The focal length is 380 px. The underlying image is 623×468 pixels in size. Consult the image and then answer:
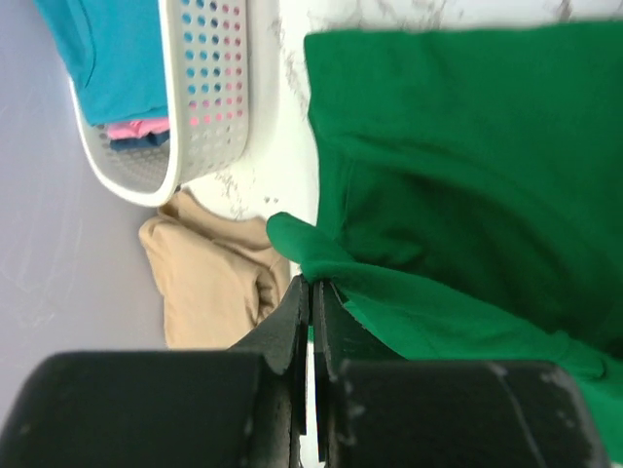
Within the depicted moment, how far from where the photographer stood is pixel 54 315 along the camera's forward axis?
45.8cm

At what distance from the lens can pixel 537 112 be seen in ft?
0.60

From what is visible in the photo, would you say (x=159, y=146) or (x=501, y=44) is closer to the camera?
(x=501, y=44)

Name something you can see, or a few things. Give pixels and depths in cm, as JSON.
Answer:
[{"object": "basket", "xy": [200, 108], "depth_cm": 28.5}, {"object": "green t-shirt", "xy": [467, 195], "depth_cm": 20.8}, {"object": "tan t-shirt", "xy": [209, 283], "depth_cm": 41.4}]

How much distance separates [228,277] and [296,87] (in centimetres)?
19.0

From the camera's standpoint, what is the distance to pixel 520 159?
189mm

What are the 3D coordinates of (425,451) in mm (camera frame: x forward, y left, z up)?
(29, -8, -17)

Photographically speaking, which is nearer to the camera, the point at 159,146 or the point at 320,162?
the point at 320,162

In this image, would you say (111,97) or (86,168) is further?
(86,168)

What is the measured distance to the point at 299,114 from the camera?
0.30 metres

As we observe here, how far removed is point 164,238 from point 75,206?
10.6 cm

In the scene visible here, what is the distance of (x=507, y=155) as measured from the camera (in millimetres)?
191

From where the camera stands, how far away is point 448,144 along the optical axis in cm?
20.2

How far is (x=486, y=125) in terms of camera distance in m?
0.20

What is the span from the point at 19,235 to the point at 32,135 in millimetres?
110

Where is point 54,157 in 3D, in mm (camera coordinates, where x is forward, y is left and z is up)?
(420, 293, 87)

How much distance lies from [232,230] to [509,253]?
27.8 centimetres

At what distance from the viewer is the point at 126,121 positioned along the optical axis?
0.40 metres
